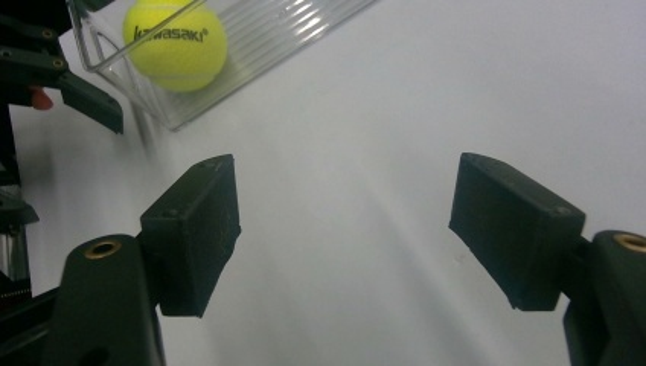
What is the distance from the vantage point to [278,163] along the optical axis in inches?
8.70

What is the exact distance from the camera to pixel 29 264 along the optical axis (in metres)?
0.242

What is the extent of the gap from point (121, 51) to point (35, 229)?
0.551ft

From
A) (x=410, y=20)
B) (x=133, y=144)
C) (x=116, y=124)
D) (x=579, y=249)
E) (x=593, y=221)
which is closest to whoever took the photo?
(x=579, y=249)

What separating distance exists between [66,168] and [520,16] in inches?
14.32

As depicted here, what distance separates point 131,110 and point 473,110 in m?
0.267

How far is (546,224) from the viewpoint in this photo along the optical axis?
71 mm

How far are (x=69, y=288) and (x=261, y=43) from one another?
0.247m

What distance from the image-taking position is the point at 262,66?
25.8 centimetres

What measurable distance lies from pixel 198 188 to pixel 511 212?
7.8 cm

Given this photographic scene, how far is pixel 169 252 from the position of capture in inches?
2.85

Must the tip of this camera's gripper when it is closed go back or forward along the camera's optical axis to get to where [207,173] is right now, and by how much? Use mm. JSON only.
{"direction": "back", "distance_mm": 21}

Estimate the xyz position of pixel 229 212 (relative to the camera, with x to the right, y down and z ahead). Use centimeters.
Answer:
(-2.7, 0.9, 9.7)

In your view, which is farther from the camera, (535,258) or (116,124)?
(116,124)

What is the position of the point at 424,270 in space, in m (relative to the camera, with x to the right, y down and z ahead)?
(0.052, 0.045, 0.170)

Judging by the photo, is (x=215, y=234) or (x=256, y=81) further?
(x=256, y=81)

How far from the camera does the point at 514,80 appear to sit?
0.201 m

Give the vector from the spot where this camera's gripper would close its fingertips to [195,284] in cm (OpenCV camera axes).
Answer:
(-3.8, 1.7, -3.7)

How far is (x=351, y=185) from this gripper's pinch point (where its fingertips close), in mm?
89

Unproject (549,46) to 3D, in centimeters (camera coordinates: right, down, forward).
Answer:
(14.1, -8.4, 20.4)

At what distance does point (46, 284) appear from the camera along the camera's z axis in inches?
9.10

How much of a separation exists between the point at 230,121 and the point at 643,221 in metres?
0.246

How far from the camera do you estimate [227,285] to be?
0.195m

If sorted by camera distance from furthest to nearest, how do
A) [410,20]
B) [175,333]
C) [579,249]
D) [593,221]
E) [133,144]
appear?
1. [133,144]
2. [410,20]
3. [175,333]
4. [593,221]
5. [579,249]

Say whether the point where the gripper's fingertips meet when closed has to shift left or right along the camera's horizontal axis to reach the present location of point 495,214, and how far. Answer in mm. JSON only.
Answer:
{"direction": "right", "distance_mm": 36}

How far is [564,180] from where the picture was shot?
0.171 meters

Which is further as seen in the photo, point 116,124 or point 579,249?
point 116,124
